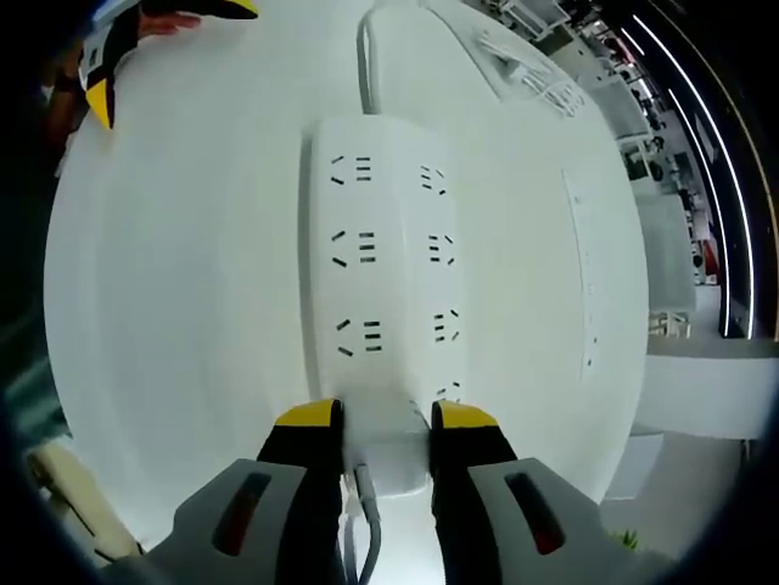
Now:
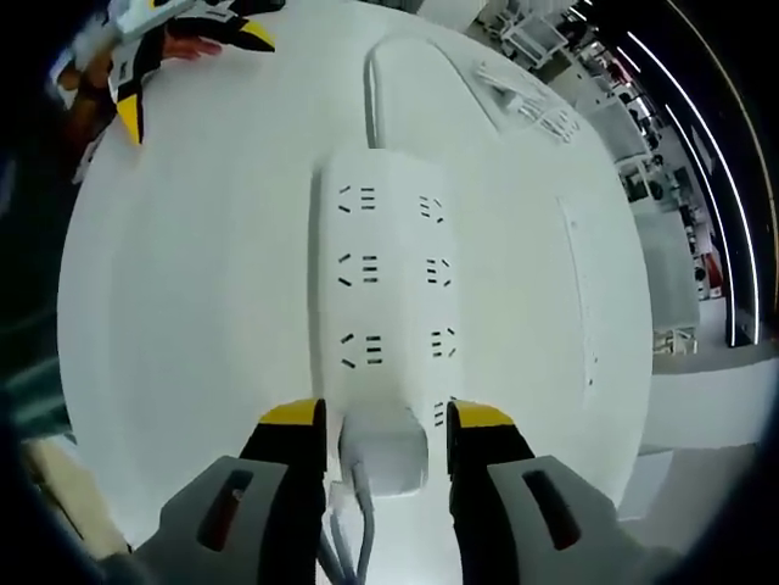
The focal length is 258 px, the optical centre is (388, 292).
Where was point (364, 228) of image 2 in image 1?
[359, 202]
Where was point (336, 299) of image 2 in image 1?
[330, 281]
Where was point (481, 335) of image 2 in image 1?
[483, 315]
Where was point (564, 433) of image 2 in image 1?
[562, 413]
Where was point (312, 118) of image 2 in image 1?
[300, 85]
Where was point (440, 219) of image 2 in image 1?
[442, 192]
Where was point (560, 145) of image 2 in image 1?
[564, 119]
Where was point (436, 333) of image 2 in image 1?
[439, 316]
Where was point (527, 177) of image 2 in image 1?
[531, 149]
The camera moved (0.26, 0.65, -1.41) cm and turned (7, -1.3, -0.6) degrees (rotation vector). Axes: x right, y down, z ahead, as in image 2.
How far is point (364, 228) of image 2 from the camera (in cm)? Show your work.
Same point in image 1: (359, 202)
Lens distortion: small
With the camera's turn undone = (359, 202) rotated by (-7, 1.3, 0.6) degrees = (367, 236)
Disparity in y = 236 − 228 = 8 px, too small to triangulate
Estimated depth ≈ 15.1 cm
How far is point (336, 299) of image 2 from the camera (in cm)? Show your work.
Same point in image 1: (330, 281)
Lens distortion: small
With the camera's turn undone = (330, 281) rotated by (-7, 1.3, 0.6) degrees = (336, 312)
Disparity in y = 312 − 299 = 13 px
Pixels from centre = 312 − 292 = 20 px
Depth = (focal length × move down − pixels from centre × move ahead) / disparity = (258 × 0.65 − 20 × (-1.41)) / 13 = (167.7 − (-28.2)) / 13 = 195.9 / 13 = 15.1 cm
